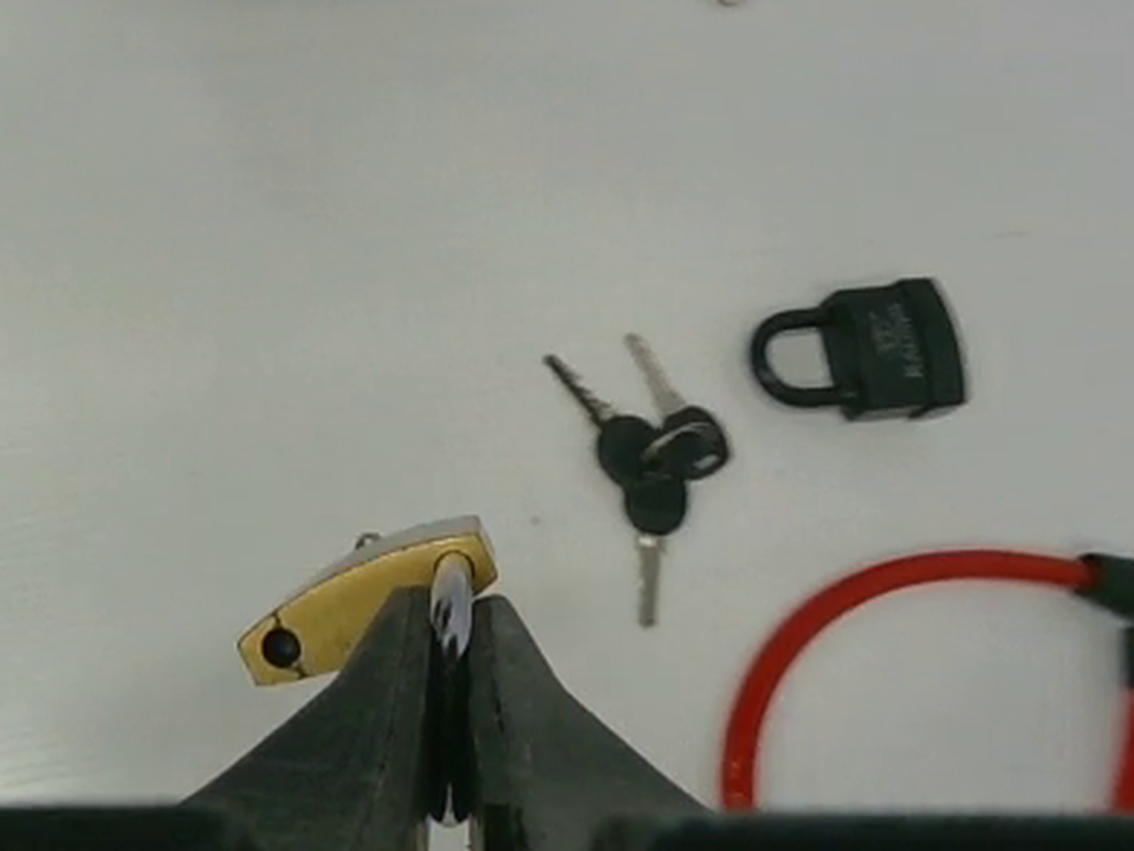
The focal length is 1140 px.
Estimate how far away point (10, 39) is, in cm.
40.8
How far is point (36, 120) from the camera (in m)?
0.402
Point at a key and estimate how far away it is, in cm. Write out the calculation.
Pixel: (626, 438)
Opposite edges: (553, 374), (643, 464)
Size in pixels = sqrt((643 - 553)^2 + (464 - 374)^2) = 127 px
Actual size: about 4.9 cm
Distance = focal length * actual size / size in pixels = 1140 * 4.9 / 127 = 44.0 cm
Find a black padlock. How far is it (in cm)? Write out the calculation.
Pixel: (889, 337)
Opposite edges: (755, 375), (955, 340)
Size in pixels = sqrt((955 - 755)^2 + (375 - 340)^2) = 203 px
Actual size: about 8.5 cm
Distance = focal length * actual size / size in pixels = 1140 * 8.5 / 203 = 47.7 cm
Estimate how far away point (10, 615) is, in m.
0.356
